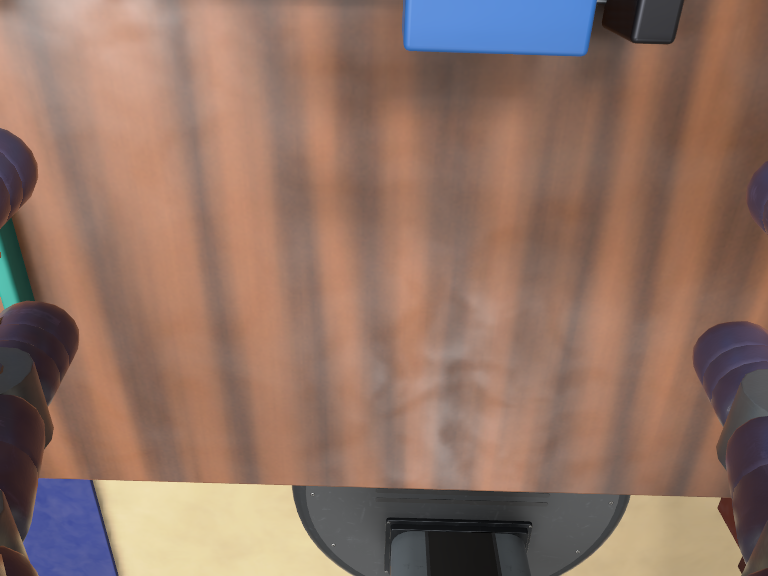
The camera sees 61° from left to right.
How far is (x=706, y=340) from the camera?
16.0 centimetres

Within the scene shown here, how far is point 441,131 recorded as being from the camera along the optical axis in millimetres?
255

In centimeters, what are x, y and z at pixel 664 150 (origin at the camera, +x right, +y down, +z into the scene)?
(11.2, -5.5, 25.8)

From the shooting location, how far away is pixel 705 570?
1.609m

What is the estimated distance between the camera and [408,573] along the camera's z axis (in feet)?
3.492

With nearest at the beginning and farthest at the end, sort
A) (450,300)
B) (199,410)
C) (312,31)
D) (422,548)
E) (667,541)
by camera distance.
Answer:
1. (312,31)
2. (450,300)
3. (199,410)
4. (422,548)
5. (667,541)

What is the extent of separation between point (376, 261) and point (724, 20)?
0.526ft

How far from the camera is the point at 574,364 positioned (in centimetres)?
31.1

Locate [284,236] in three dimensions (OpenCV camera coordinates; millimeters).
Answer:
(-43, -22, 278)

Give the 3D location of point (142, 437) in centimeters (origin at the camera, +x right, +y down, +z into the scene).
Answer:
(-12.6, 7.8, 33.7)

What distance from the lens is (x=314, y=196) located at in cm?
26.9

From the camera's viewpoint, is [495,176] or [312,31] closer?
[312,31]

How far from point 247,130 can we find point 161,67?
0.038 metres

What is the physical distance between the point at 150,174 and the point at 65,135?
3.5 cm

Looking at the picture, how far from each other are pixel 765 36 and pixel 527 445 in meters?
0.211

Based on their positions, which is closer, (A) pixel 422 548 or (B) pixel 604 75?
(B) pixel 604 75

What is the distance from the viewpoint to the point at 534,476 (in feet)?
1.142

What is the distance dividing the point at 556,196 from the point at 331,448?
17.3cm

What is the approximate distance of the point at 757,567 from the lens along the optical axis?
0.348 feet

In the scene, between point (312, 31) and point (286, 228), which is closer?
point (312, 31)

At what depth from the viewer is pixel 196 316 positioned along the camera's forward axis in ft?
0.982

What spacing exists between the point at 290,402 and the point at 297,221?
0.099 metres

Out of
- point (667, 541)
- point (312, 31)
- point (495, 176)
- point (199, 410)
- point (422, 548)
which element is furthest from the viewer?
point (667, 541)
